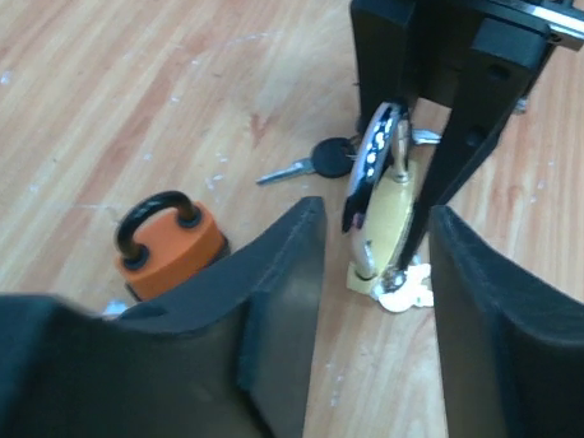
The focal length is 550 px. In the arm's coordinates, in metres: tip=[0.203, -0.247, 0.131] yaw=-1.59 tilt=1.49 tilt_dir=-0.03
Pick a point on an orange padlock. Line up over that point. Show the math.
Orange padlock: pixel (172, 243)
Spot straight below the gripper: (360, 341)
Error right in the image ≈ -0.078 m
Error up in the image ≈ 0.024 m
Image right, in the arm's axes = (cos(yaw), sin(yaw)) = (cos(-1.59), sin(-1.59)) = (-0.019, -1.000)
Image up, in the arm's axes = (-sin(yaw), cos(yaw)) = (1.000, -0.019)
Move = error right × image right + error up × image up = -0.078 × (-0.019, -1.000) + 0.024 × (1.000, -0.019) = (0.025, 0.078) m
Goal = tip + move = (0.203, -0.247) + (0.025, 0.078) = (0.228, -0.169) m
Distance to move = √(0.025² + 0.078²) = 0.082 m
Lined up before moving (within 0.02 m)? 0.082 ≥ 0.02, so no
